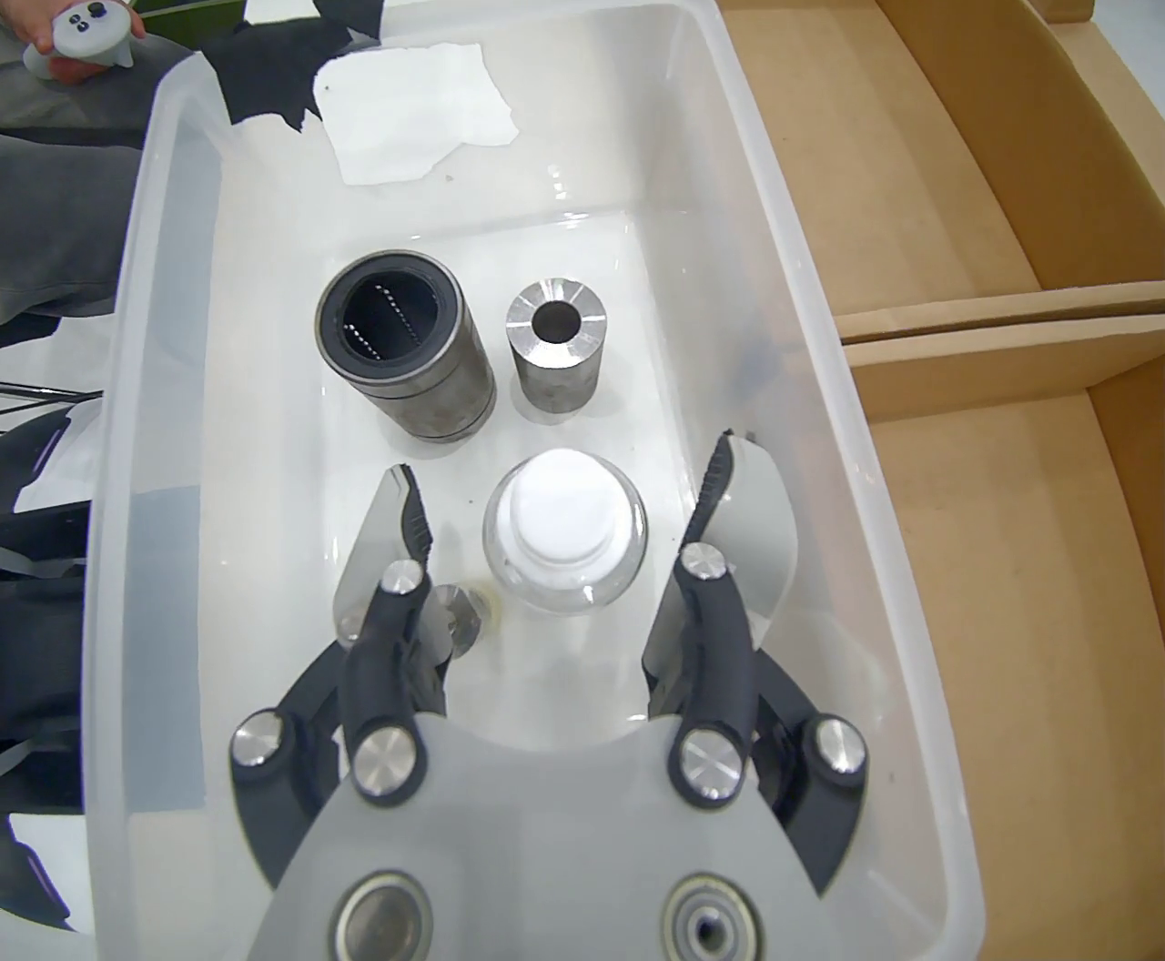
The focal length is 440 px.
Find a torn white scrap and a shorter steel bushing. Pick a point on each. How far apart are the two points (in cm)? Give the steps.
Torn white scrap: at (408, 105), depth ≈ 16.7 cm
Shorter steel bushing: at (555, 359), depth ≈ 16.0 cm
Offset across the image ≈ 12.1 cm
Depth offset = 16.7 - 16.0 = 0.7 cm
Straight-line distance = √(offset across the image² + depth offset²) = √(12.1² + 0.7²) = 12.1 cm
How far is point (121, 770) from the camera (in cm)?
9.2
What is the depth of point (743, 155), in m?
0.125
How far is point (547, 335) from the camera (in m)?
0.172
